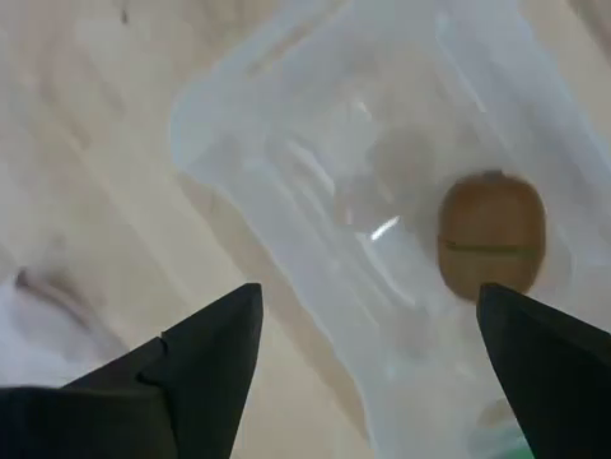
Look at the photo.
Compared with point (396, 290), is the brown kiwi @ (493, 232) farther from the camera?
nope

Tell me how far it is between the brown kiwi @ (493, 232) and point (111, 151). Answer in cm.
22.9

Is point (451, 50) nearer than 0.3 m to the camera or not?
yep

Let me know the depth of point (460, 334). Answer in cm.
23.4

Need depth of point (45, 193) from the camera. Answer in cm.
28.3

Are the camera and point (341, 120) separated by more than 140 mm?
yep

